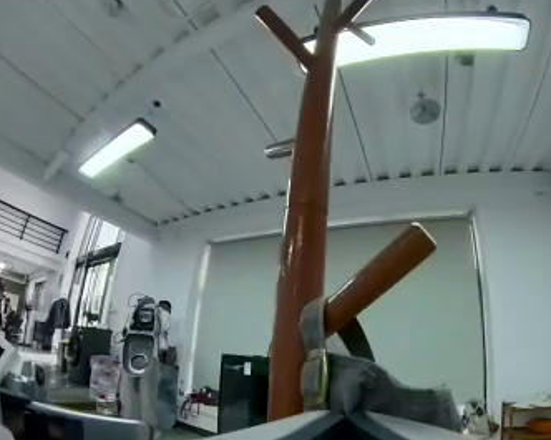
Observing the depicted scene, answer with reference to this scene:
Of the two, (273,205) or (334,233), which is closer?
(334,233)

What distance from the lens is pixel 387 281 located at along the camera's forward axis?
0.397ft

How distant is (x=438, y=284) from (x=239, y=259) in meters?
2.46

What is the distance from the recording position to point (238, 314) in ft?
9.88

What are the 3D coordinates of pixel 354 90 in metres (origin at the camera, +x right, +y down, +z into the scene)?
(0.518, -0.974, 1.787)

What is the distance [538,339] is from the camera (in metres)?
1.16

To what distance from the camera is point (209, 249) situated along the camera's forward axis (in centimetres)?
379.7

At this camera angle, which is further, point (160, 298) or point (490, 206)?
point (160, 298)

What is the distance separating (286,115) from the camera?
6.998ft

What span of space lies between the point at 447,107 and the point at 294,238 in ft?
7.01

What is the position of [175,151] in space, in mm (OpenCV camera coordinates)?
(-1037, -714, 2729)

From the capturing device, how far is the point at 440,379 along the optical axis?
156.7cm

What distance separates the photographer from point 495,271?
5.383ft

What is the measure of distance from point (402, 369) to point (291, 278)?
236.8cm

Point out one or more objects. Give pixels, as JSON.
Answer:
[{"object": "grey cloth", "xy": [389, 389]}]

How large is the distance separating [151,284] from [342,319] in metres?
4.45

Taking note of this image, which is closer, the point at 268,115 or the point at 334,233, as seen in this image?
the point at 268,115

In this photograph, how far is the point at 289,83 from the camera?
1872mm
